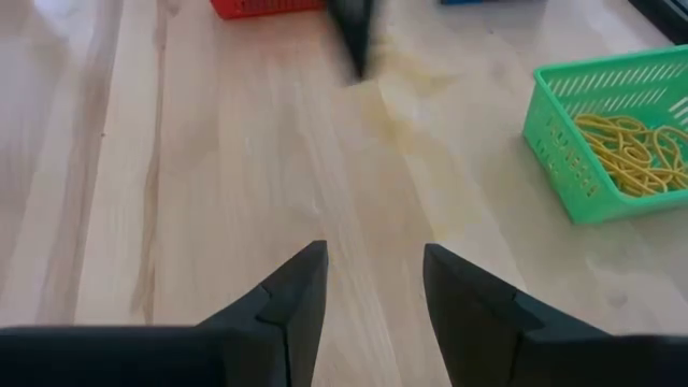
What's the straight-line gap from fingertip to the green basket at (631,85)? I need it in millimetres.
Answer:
283
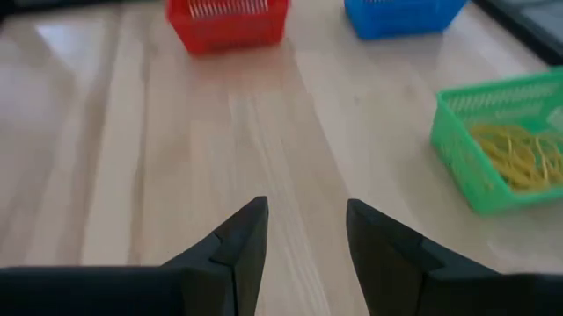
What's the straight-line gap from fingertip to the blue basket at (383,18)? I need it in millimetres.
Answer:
346
